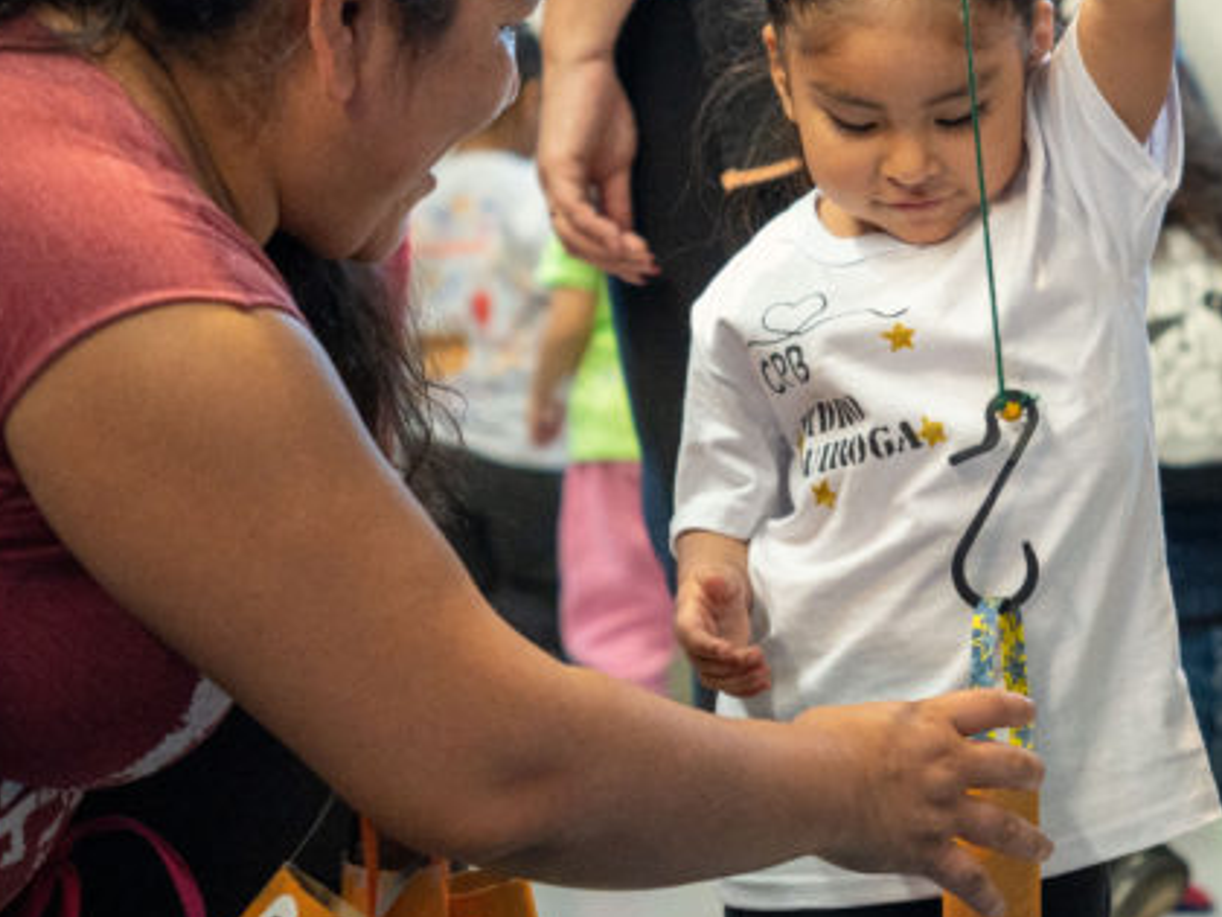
The z-distance from the camera to point 539,359 is three hundred forty-nine centimetres.
Judging by eye, the white t-shirt with printed text located at 891,490 is two hundred three centimetres from the camera.
Measured point to point, the black pants located at 670,228 and point 97,665 are forty-five centimetres apart.
Looking through the camera, the black pants located at 670,228 are about two hundred nineteen centimetres away.
